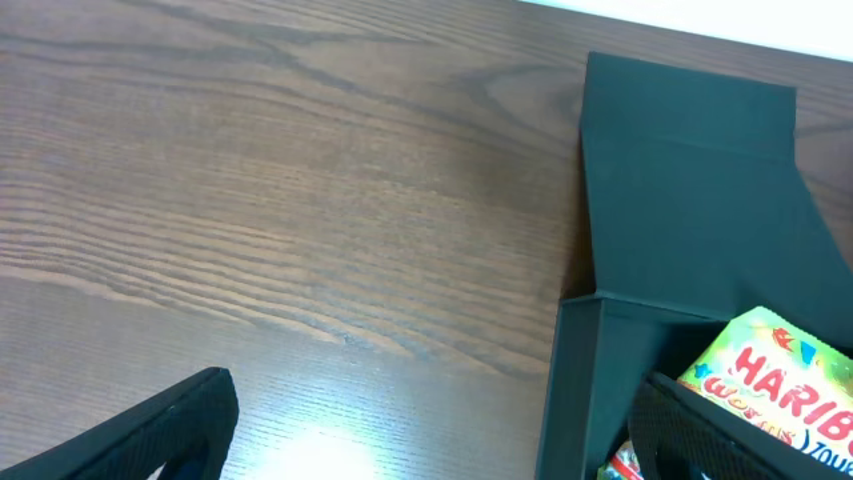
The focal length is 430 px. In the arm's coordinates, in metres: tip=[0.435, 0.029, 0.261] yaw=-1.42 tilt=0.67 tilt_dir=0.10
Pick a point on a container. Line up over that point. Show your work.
Container: at (693, 200)
Going straight down, the gripper lands at: (415, 350)
Error right in the picture ~ 0.232 m
Error up in the picture ~ 0.125 m
Picture right, in the arm's axes = (cos(yaw), sin(yaw)) = (cos(-1.42), sin(-1.42)) = (0.150, -0.989)
Picture up, in the arm's axes = (-sin(yaw), cos(yaw)) = (0.989, 0.150)
Move = error right * picture right + error up * picture up = 0.232 * (0.150, -0.989) + 0.125 * (0.989, 0.150) = (0.158, -0.211) m
New position = tip + move = (0.435, 0.029) + (0.158, -0.211) = (0.593, -0.182) m
Distance to move = sqrt(0.158**2 + (-0.211)**2) = 0.264 m
Lined up to begin with (within 0.02 m)? 0.264 >= 0.02, so no
